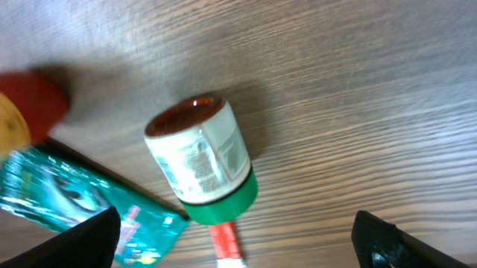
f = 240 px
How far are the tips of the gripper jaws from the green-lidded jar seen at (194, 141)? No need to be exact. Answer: 69mm
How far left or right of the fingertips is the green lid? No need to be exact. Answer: left 12mm
